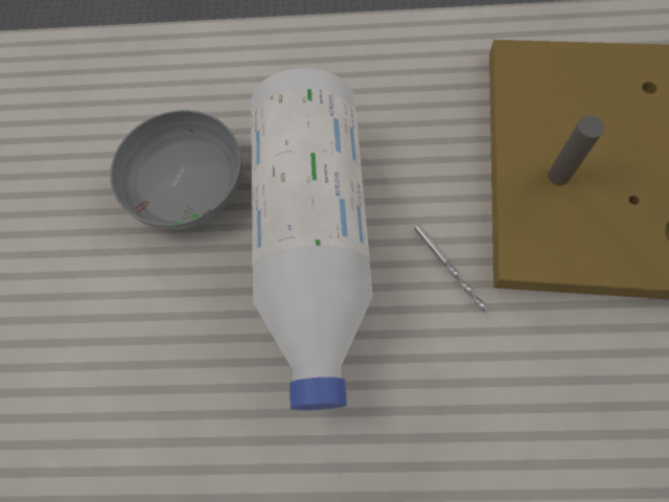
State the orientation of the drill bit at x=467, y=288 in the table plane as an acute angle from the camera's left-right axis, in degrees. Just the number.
56

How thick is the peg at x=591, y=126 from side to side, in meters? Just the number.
0.014

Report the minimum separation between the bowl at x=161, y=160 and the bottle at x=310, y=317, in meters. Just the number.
0.010

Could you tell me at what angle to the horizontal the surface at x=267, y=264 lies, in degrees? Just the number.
41

